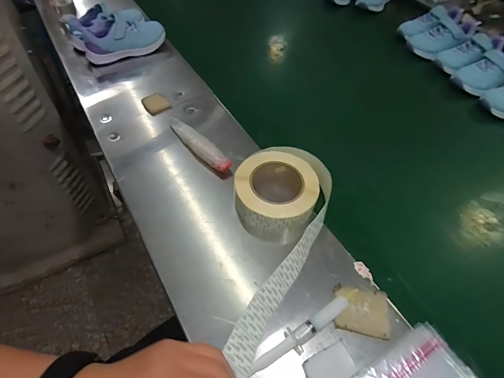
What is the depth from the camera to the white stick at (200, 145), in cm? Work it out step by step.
Edge pixels: (169, 120), (229, 168)
Physical size across the view ≈ 13.6 cm
Size in pixels = √((229 - 169)² + (168 - 120)²) = 77 px
Focal length ≈ 330 px
Depth = focal length × physical size / size in pixels = 330 × 13.6 / 77 = 58.3 cm
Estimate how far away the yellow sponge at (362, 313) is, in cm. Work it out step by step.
Edge pixels: (333, 321), (390, 321)
Physical size across the view ≈ 7.0 cm
Size in pixels = 390 - 333 = 57 px
Depth = focal length × physical size / size in pixels = 330 × 7.0 / 57 = 40.5 cm
